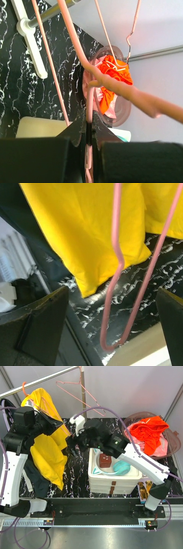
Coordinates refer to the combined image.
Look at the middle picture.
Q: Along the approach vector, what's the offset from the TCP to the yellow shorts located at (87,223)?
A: 17.2 centimetres.
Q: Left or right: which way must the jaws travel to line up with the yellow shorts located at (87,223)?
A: Left.
